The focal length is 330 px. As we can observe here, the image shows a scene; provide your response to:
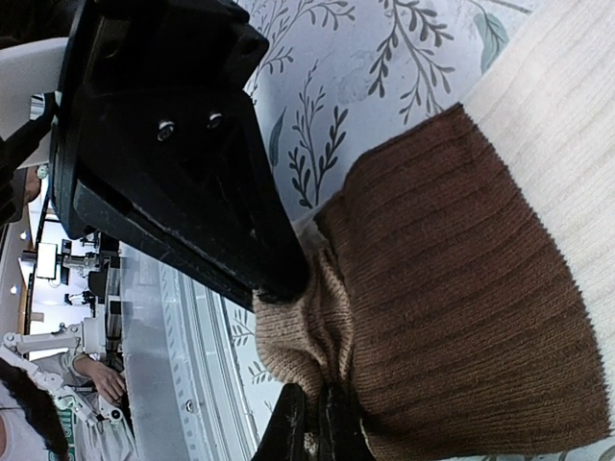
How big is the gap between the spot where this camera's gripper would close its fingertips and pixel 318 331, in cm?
2.3

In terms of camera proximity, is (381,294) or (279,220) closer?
(381,294)

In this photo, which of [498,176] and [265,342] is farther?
[265,342]

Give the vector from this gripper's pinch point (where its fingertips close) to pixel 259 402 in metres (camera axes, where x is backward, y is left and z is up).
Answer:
(-0.045, 0.025, -0.030)

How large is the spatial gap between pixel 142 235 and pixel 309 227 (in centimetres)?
5.5

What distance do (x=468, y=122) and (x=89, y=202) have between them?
0.111 metres

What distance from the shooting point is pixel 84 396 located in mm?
672

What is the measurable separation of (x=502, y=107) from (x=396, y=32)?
0.173 feet

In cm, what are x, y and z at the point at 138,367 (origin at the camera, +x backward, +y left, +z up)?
(-39.3, 24.2, -19.7)

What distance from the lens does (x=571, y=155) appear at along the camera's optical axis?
0.170 ft

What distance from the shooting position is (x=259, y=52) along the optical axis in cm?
10.7

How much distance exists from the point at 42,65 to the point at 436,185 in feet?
0.411

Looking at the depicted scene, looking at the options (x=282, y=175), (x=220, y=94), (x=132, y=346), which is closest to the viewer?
(x=220, y=94)

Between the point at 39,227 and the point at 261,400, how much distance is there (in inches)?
143.16

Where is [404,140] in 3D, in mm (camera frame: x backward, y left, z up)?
(-82, -25, 23)

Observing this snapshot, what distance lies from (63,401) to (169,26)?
1010 mm

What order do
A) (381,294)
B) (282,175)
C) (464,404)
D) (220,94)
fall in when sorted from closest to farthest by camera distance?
(464,404) < (381,294) < (220,94) < (282,175)

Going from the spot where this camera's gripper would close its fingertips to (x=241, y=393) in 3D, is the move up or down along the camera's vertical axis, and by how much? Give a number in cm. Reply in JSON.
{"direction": "down", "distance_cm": 3.3}

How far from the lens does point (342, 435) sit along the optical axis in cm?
6.4

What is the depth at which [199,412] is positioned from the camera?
192mm

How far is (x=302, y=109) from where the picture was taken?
0.448 feet

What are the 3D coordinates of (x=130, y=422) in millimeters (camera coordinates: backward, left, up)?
(-678, 477, -517)

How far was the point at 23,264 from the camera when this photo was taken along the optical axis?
7.876ft

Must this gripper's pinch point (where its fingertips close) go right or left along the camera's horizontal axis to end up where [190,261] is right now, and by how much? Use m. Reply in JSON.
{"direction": "left", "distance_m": 0.037}

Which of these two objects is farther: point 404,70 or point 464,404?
point 404,70

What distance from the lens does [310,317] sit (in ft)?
0.301

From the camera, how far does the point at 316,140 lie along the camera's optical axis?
0.412 feet
